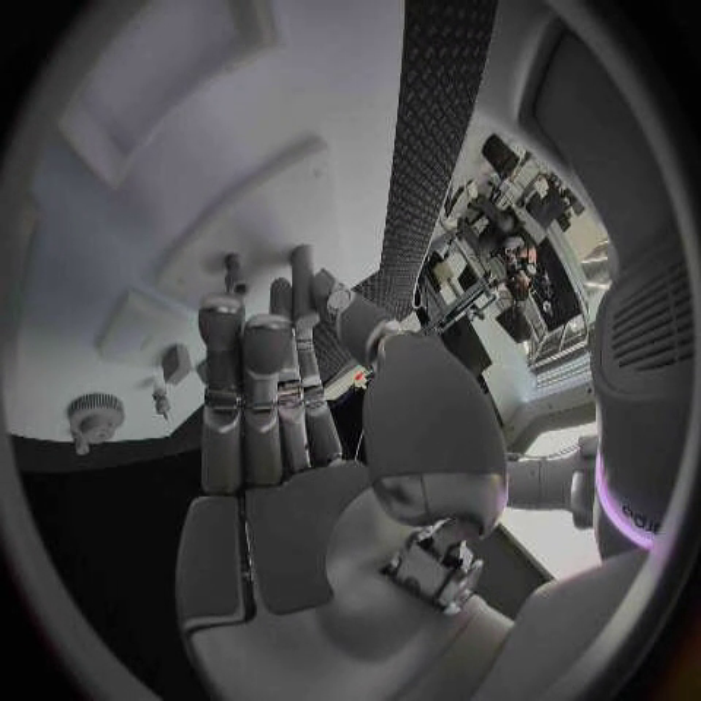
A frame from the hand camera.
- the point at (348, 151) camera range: 3.8 inches.
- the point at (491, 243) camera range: 71.4 inches.
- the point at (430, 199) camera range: 7.2 inches.
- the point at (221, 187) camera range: 2.7 inches.
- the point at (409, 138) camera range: 4.3 inches.
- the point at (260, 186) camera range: 3.2 inches.
